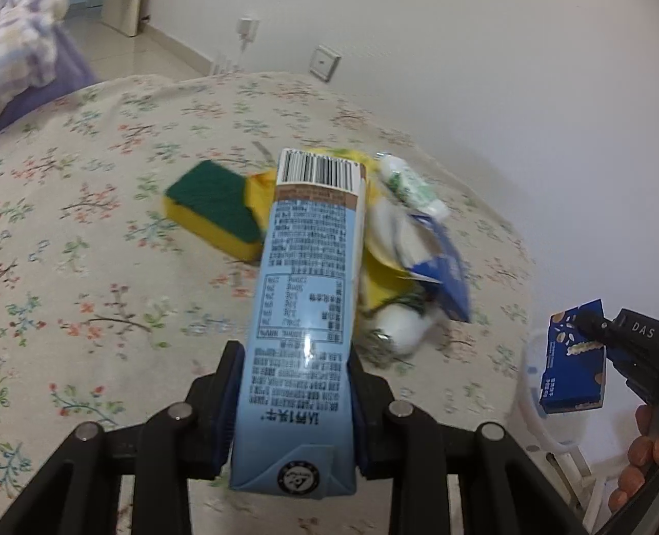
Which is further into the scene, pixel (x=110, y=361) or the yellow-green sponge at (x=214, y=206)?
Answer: yellow-green sponge at (x=214, y=206)
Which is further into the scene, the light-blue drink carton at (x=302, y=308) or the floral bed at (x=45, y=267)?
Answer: floral bed
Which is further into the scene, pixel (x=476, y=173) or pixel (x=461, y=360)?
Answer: pixel (x=476, y=173)
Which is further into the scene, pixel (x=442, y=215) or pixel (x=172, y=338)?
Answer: pixel (x=442, y=215)
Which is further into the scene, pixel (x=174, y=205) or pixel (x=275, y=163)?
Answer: pixel (x=275, y=163)
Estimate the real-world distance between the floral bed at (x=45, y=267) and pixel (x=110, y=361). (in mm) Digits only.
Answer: 97
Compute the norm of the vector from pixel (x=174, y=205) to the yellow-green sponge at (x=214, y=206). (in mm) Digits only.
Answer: 33
